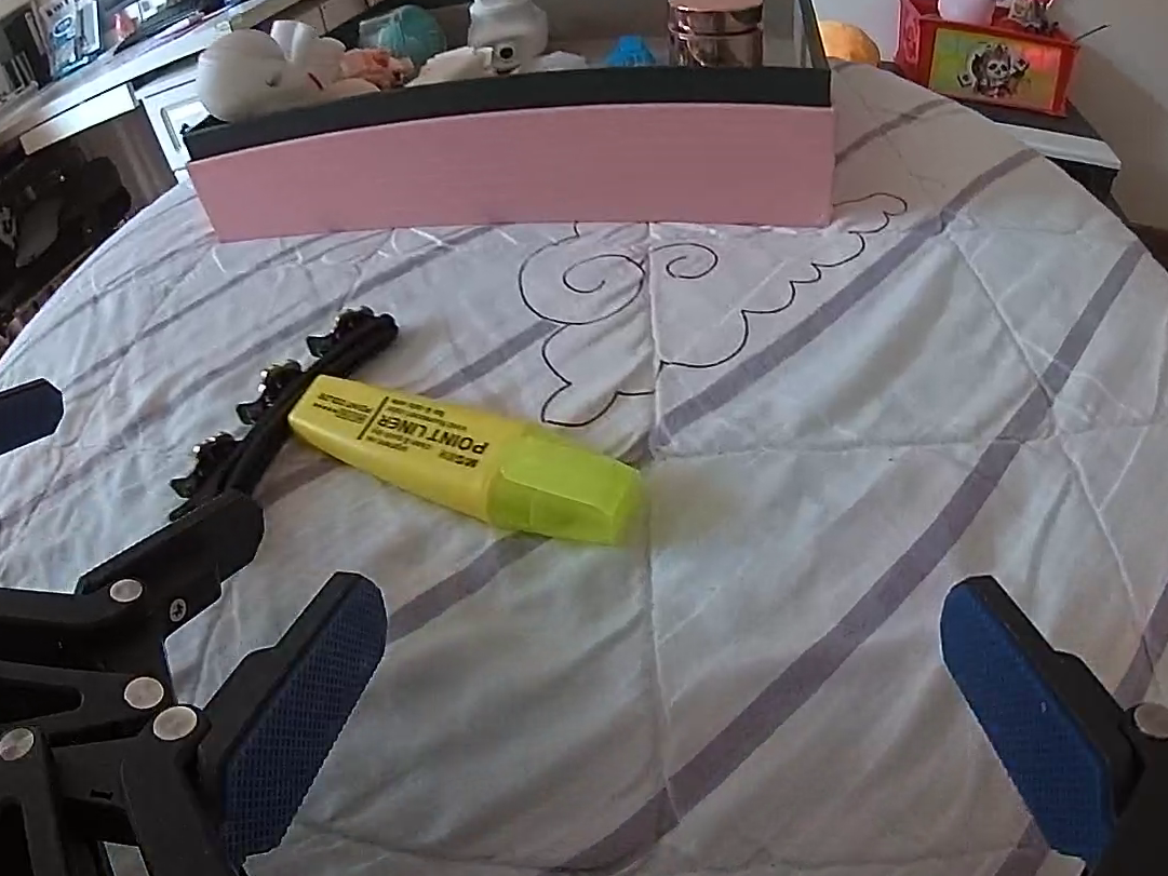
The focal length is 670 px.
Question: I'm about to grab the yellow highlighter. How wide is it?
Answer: 1.0 in

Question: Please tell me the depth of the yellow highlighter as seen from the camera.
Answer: 5.8 in

